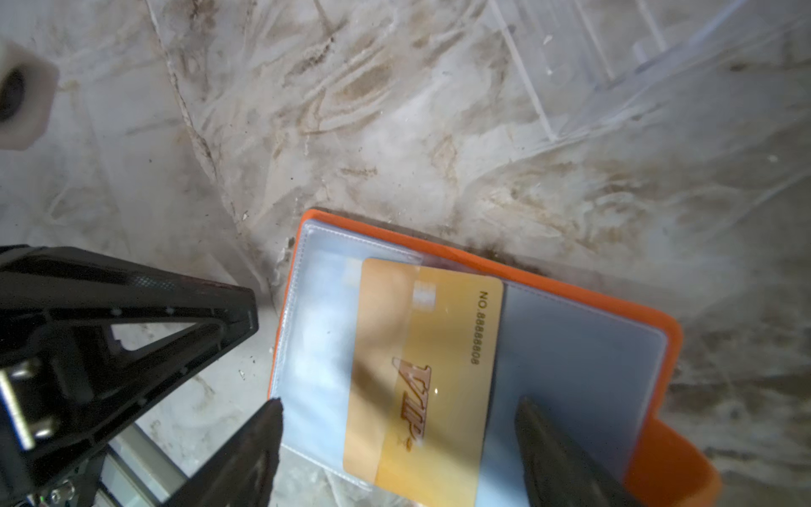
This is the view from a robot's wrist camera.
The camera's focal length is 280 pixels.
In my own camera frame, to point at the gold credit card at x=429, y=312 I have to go up.
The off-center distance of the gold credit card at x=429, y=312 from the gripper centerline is 1.2 cm right.
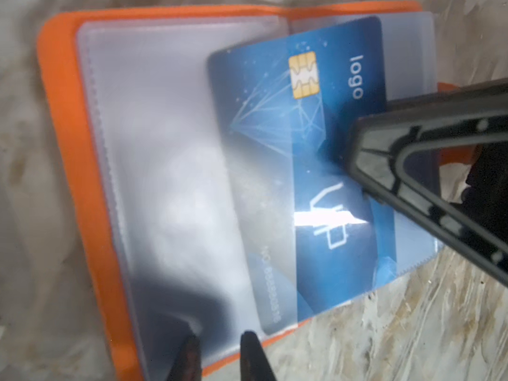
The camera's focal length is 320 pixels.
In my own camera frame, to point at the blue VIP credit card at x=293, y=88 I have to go up.
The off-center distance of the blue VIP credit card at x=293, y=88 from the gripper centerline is 2.2 cm right.
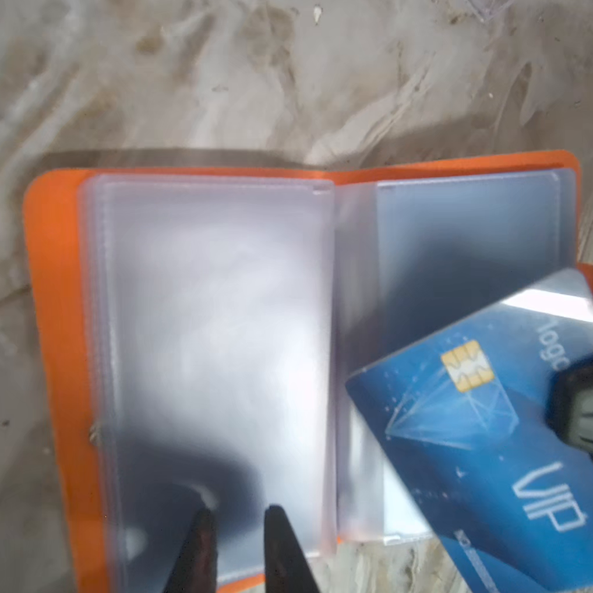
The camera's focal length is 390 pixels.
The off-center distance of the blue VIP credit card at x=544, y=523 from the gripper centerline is 7.8 cm right.
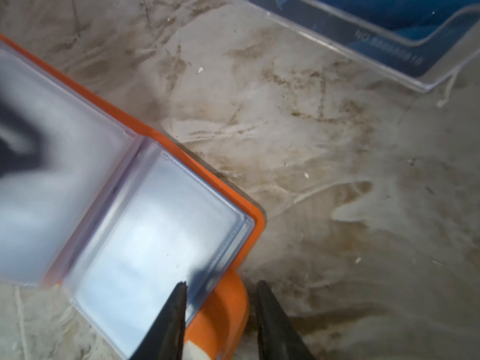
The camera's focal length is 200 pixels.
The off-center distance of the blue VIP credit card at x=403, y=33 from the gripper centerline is 6.9 cm right.
